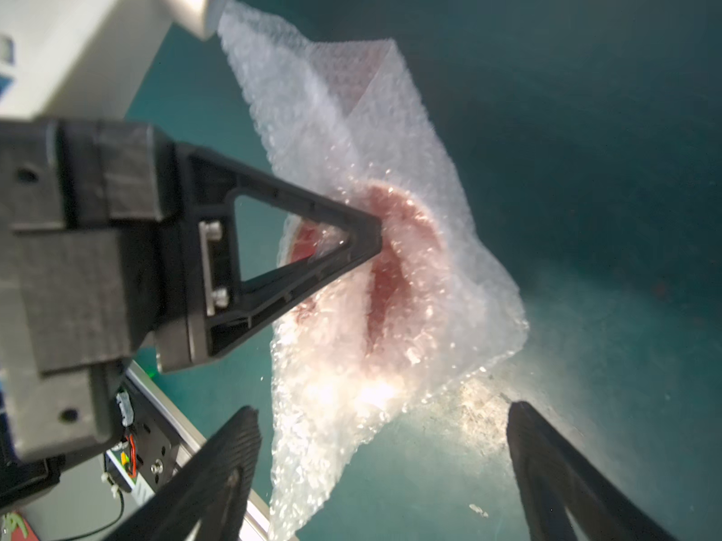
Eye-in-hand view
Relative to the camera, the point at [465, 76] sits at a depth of nineteen centimetres.
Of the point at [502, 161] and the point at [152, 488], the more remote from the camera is the point at [152, 488].
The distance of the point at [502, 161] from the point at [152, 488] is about forty-eight centimetres.
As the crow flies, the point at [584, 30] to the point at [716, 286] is fourteen centimetres.
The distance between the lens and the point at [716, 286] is fourteen centimetres.
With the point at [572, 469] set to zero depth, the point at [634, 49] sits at eight centimetres.
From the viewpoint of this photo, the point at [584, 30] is sixteen centimetres away.
